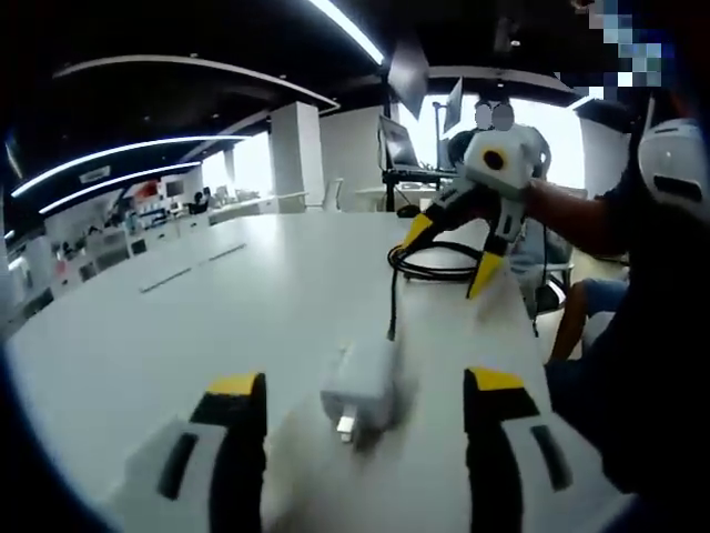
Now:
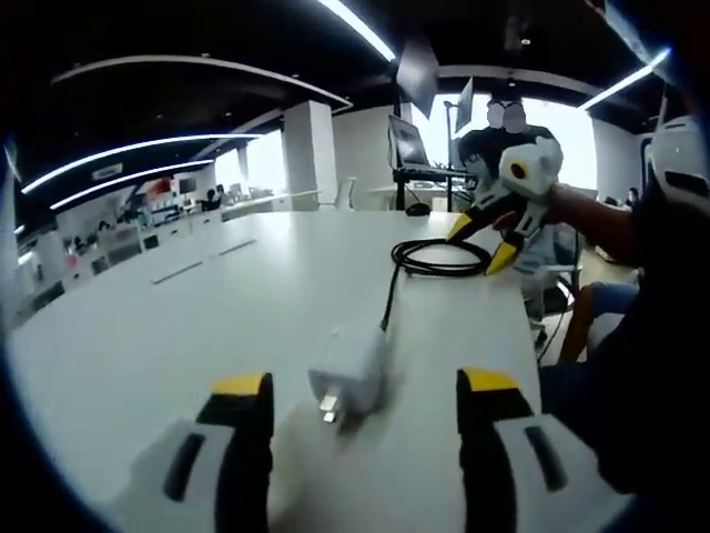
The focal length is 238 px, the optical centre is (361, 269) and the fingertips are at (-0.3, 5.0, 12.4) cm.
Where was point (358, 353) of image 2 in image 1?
[372, 370]
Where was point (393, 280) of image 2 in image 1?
[393, 285]
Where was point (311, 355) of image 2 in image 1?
[314, 365]
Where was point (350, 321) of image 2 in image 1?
[353, 330]
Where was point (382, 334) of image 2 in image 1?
[391, 346]
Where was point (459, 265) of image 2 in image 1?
[458, 269]
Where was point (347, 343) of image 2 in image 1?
[358, 360]
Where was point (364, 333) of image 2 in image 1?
[374, 348]
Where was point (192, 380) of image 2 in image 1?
[186, 383]
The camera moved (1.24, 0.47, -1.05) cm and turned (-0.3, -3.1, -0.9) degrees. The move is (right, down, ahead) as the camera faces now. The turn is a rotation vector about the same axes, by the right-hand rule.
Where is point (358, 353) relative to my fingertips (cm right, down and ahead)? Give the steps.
Same point in image 1: (372, 370)
Lens distortion: small
Without the rotation = (372, 370) rotated by (0.3, 3.1, 0.9) degrees = (383, 369)
Disparity in x = 383 − 358 = 25 px
Pixels from centre = 383 − 361 = 22 px
Depth = (focal length × move right − pixels from centre × move ahead) / disparity = (238 × 1.24 − 22 × (-1.05)) / 25 = (295.12 − (-23.1)) / 25 = 318.22 / 25 = 12.7 cm
Right of the camera ≈ -0.1 cm
Down from the camera ≈ 4.7 cm
From the fingertips = (right, down, depth) − fingertips = (-0.1, 4.7, 12.7) − (-0.3, 5.0, 12.4) = (0.2, -0.3, 0.3) cm
Would closing now pinch that exact spot? yes
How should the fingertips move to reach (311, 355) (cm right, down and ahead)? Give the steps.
Same point in image 1: (314, 365)
Lens distortion: small
Without the rotation = (314, 365) rotated by (0.3, 3.1, 0.9) degrees = (326, 362)
Disparity in x = 326 − 311 = 15 px
Pixels from centre = 326 − 361 = -35 px
Depth = (focal length × move right − pixels from centre × move ahead) / disparity = (238 × 1.24 − (-35) × (-1.05)) / 15 = (295.12 − 36.75) / 15 = 258.37 / 15 = 17.2 cm
Right of the camera ≈ -3.8 cm
Down from the camera ≈ 6.6 cm
From the fingertips = (right, down, depth) − fingertips = (-3.8, 6.6, 17.2) − (-0.3, 5.0, 12.4) = (-3.5, 1.6, 4.8) cm
Would closing now pinch that exact spot? no
